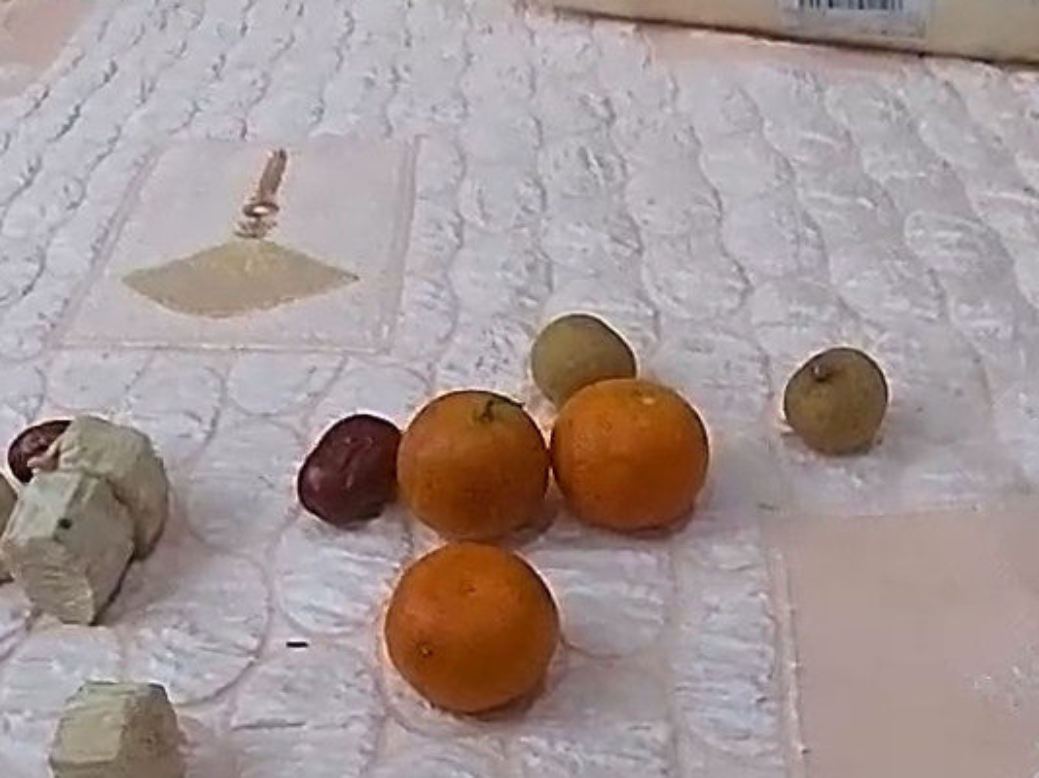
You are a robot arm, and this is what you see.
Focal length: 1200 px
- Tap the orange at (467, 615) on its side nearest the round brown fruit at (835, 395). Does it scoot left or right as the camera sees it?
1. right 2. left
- 2.
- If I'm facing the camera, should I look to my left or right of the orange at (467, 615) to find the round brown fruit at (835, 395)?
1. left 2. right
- 1.
